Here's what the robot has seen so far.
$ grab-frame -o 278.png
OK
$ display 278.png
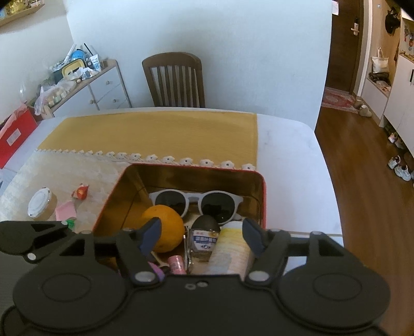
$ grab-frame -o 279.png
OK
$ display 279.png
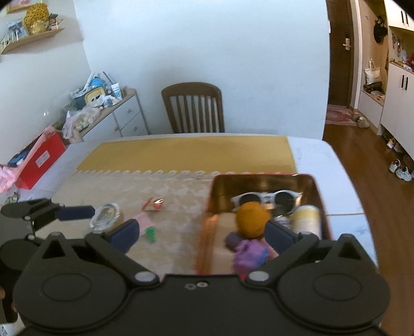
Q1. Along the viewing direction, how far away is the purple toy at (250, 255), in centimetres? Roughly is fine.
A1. 22 cm.

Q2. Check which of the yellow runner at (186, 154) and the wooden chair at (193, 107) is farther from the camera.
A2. The wooden chair.

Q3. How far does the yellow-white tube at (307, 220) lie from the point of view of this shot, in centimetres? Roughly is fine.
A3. 24 cm.

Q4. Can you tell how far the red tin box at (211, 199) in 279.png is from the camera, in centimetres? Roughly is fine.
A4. 30 cm.

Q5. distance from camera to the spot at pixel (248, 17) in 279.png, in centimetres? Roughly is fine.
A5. 76 cm.

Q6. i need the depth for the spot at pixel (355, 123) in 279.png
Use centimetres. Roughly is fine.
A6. 189 cm.

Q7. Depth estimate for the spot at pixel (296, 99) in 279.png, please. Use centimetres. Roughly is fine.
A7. 103 cm.

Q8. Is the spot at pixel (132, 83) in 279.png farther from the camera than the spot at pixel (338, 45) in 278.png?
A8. No.

